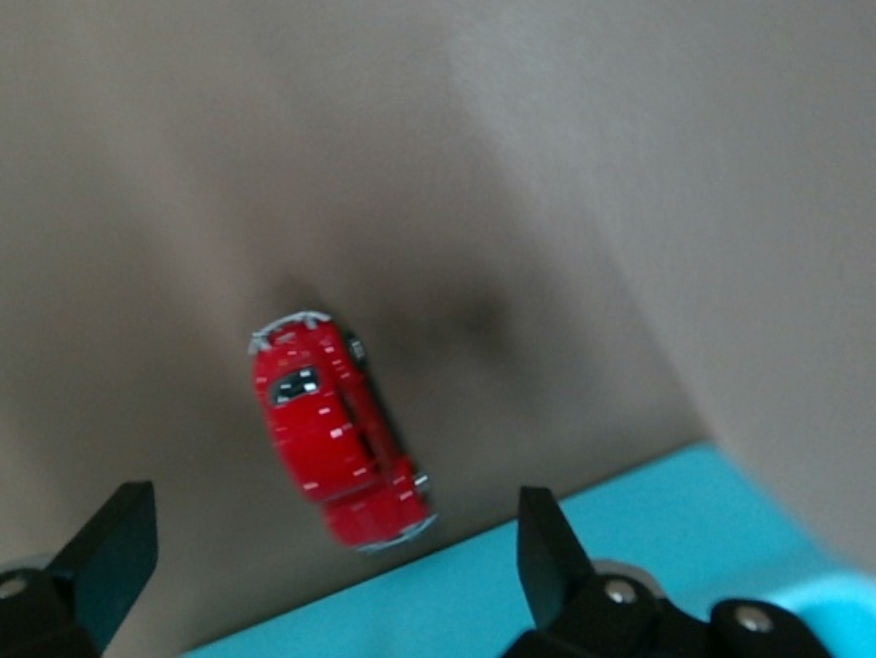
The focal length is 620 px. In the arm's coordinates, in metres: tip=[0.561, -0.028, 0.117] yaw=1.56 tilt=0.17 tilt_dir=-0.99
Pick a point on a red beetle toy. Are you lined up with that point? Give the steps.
Red beetle toy: at (335, 433)
Where the gripper would land: (392, 358)
Error right in the picture ~ -0.018 m
Error up in the picture ~ -0.018 m
Picture right, in the arm's axes = (cos(yaw), sin(yaw)) = (cos(1.56), sin(1.56)) = (0.011, 1.000)
Picture up, in the arm's axes = (-sin(yaw), cos(yaw)) = (-1.000, 0.011)
Move = error right * picture right + error up * picture up = -0.018 * (0.011, 1.000) + (-0.018) * (-1.000, 0.011) = (0.018, -0.018) m
Goal = tip + move = (0.561, -0.028) + (0.018, -0.018) = (0.579, -0.046) m
Distance to move = sqrt(0.018**2 + (-0.018)**2) = 0.025 m
Lined up (within 0.02 m)? 0.025 >= 0.02, so no
